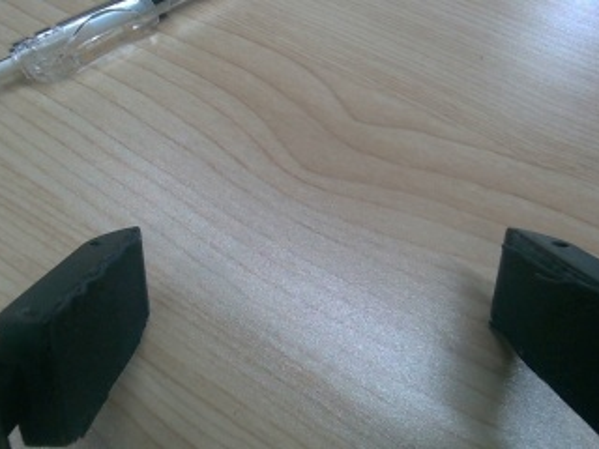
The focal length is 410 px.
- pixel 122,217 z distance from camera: 0.11 m
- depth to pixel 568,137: 0.13 m
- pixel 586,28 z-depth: 0.15 m
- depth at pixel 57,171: 0.12 m
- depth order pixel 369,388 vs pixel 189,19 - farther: Pixel 189,19
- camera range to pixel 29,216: 0.11 m
